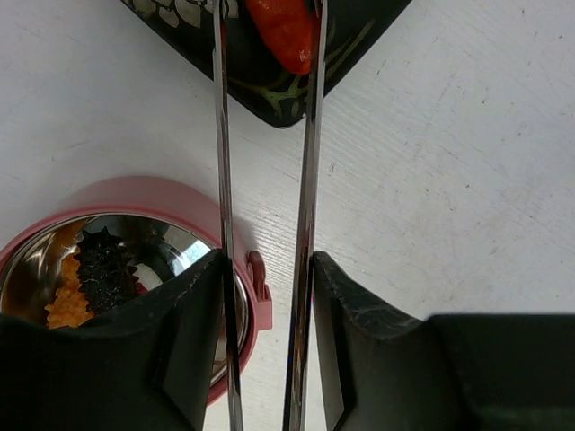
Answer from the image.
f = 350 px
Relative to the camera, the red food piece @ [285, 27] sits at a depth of 183 mm.
